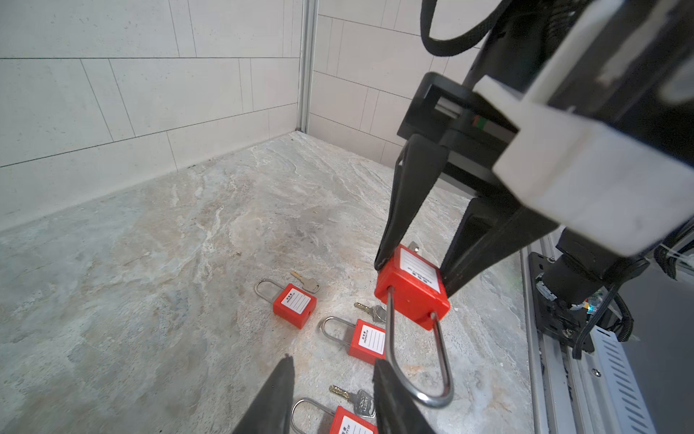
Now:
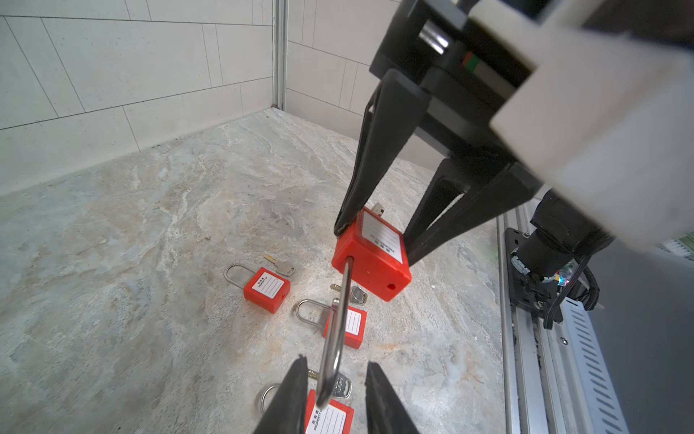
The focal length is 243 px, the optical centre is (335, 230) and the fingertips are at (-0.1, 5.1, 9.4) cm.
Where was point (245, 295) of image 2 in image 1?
[274, 309]
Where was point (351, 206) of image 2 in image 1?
[388, 243]
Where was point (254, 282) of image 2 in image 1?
[283, 297]
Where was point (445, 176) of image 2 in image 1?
[474, 213]
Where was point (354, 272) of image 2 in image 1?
[395, 300]
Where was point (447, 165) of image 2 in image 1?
[475, 204]
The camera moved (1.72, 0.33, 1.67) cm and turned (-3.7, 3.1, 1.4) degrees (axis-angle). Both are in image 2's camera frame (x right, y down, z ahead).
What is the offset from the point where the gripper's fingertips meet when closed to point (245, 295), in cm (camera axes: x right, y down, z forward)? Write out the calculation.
In image 1: (274, 309)
Lens distortion: small
Corrected for the turn = (274, 309) rotated by (3.7, -3.1, -1.4) degrees = (263, 295)
Disparity in x = 263 − 245 = 18 px
Pixels from centre = 263 − 335 = -72 px
Depth = (focal length × move right − pixels from centre × move ahead) / disparity = (243 × 1.72 − (-72) × 1.67) / 18 = (417.96 − (-120.24)) / 18 = 538.2 / 18 = 29.9 cm
Right of the camera ≈ -11.0 cm
Down from the camera ≈ 7.4 cm
From the fingertips = (right, down, depth) − fingertips = (-11.0, 7.4, 29.9) − (-0.1, 5.1, 9.4) = (-10.9, 2.3, 20.5) cm
Between the fingers? no
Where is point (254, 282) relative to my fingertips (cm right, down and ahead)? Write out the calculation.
In image 1: (283, 297)
Lens distortion: small
Corrected for the turn = (283, 297) rotated by (3.7, -3.1, -1.4) degrees = (271, 283)
Disparity in x = 271 − 254 = 17 px
Pixels from centre = 271 − 335 = -64 px
Depth = (focal length × move right − pixels from centre × move ahead) / disparity = (243 × 1.72 − (-64) × 1.67) / 17 = (417.96 − (-106.88)) / 17 = 524.84 / 17 = 30.9 cm
Right of the camera ≈ -10.2 cm
Down from the camera ≈ 6.1 cm
From the fingertips = (right, down, depth) − fingertips = (-10.2, 6.1, 30.9) − (-0.1, 5.1, 9.4) = (-10.1, 1.0, 21.5) cm
Between the fingers? no
